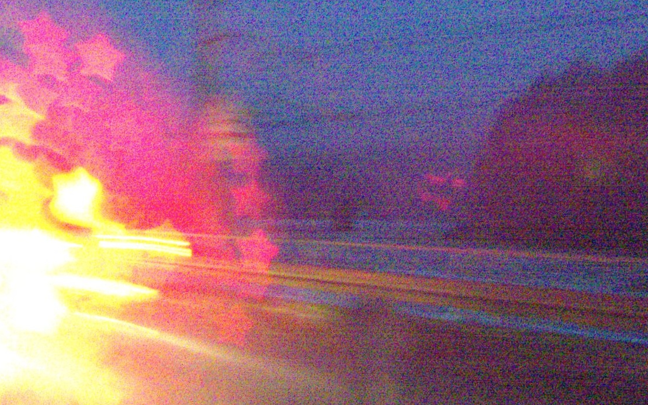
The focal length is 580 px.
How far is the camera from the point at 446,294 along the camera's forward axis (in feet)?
80.0

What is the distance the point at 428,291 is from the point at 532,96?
169 feet

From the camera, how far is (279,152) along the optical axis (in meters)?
8.89

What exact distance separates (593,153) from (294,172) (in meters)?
52.4

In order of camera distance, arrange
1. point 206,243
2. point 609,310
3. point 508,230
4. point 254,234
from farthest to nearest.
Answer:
point 508,230, point 609,310, point 254,234, point 206,243

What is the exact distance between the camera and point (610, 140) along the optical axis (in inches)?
1954

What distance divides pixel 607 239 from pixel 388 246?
51267 millimetres

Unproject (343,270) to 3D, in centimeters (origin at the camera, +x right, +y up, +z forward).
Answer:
(23, -79, 708)

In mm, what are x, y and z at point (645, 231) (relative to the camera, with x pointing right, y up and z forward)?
(23124, -2041, 44192)

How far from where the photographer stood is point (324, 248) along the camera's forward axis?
347 inches

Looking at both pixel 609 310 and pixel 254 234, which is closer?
pixel 254 234

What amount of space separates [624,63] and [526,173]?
701 inches

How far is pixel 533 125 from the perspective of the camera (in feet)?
207

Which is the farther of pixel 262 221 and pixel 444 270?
pixel 444 270

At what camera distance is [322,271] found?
720 cm

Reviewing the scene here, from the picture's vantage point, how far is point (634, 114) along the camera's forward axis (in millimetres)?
48913

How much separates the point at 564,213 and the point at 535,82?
48.9 ft

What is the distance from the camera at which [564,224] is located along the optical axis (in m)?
60.2

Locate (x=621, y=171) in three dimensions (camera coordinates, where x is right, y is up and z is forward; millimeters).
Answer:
(21842, 2237, 44935)

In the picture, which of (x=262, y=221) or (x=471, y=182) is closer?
(x=262, y=221)

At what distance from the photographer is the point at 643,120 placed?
47717mm

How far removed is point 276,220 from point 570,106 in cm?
5385

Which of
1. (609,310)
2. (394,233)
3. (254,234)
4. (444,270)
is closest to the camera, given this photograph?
(394,233)
